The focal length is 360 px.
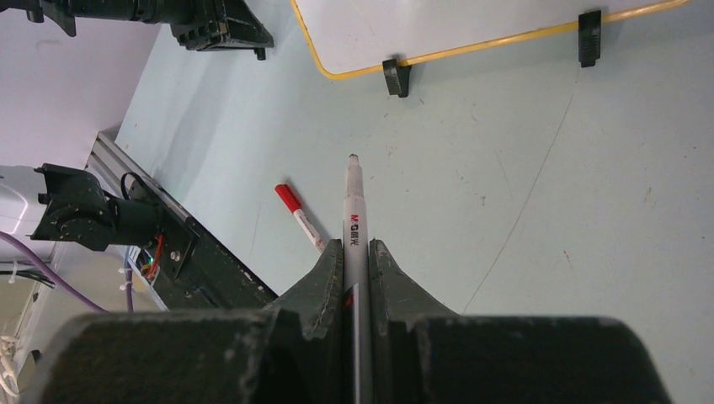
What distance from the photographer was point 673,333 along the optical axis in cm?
21.5

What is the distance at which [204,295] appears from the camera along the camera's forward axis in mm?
449

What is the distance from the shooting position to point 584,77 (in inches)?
10.35

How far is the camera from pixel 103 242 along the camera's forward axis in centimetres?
44.8

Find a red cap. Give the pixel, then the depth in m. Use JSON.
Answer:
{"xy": [288, 198], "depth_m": 0.388}

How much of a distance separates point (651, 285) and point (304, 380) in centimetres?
26.8

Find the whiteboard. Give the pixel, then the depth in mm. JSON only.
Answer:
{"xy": [471, 21], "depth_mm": 282}

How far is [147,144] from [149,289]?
0.789ft

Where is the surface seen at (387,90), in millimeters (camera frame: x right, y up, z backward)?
(27, 111, -355)

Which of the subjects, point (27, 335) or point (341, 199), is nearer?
point (341, 199)

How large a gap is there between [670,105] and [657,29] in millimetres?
55

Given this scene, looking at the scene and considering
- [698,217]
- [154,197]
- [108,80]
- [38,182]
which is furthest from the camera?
[108,80]

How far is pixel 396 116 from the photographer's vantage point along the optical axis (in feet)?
1.131

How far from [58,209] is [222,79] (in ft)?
0.841

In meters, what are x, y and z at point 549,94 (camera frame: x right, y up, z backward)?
(0.144, 0.083, -0.274)

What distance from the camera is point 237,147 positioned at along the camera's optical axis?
0.467 meters

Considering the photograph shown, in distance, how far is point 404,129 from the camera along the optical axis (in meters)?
0.338

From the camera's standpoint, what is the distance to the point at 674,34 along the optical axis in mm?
239

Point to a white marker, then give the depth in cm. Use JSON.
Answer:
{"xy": [354, 210], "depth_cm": 13.9}

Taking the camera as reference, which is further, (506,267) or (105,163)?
(105,163)
